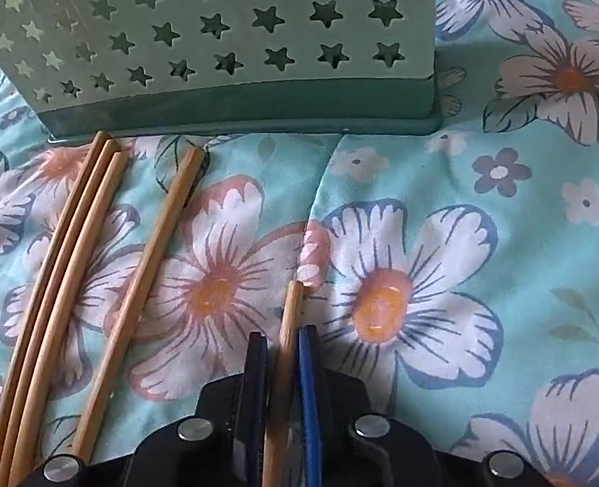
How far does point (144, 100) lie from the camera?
0.163 m

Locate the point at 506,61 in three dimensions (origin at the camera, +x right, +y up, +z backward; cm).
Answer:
(8.6, 7.4, -15.5)

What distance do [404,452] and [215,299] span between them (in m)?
0.077

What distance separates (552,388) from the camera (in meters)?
0.094

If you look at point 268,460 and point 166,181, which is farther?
point 166,181

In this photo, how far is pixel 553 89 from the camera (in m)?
0.140

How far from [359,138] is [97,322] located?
4.38 inches

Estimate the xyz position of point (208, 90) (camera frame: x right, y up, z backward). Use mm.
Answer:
(-34, 58, -155)

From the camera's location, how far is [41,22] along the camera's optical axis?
129mm

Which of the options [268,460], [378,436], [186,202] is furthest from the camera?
[186,202]

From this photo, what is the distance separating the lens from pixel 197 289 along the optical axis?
134 millimetres

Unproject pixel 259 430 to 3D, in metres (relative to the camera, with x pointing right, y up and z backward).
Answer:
(-0.008, -0.038, -0.083)

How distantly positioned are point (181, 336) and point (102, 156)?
8.9 centimetres

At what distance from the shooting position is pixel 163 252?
0.473 ft

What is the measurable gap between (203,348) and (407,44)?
0.115 m

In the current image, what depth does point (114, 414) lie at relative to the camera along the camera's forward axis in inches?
4.75

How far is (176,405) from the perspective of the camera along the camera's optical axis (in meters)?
0.118

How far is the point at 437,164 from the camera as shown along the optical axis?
0.440ft

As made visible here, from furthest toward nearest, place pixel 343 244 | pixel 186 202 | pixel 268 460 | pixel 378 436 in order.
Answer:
pixel 186 202 > pixel 343 244 > pixel 268 460 > pixel 378 436

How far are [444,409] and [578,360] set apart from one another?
0.039 meters

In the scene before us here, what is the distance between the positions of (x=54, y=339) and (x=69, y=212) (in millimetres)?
52

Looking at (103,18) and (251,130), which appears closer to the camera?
(103,18)
